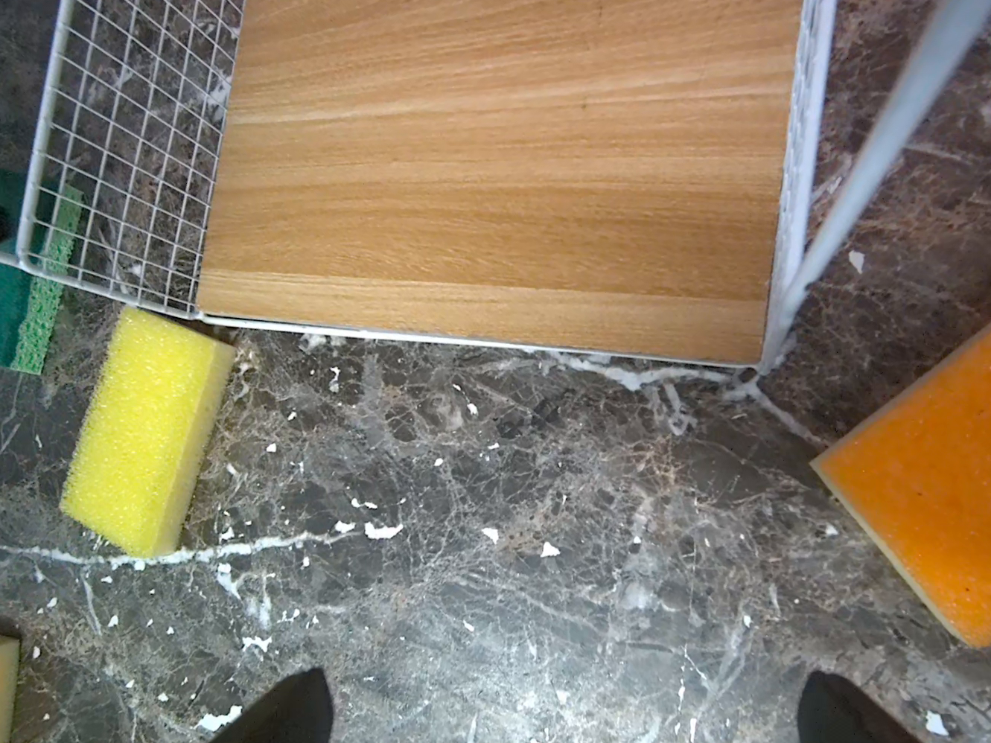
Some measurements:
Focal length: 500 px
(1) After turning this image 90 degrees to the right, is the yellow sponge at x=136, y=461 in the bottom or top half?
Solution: Top.
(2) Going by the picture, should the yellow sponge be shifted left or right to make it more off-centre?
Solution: Left.
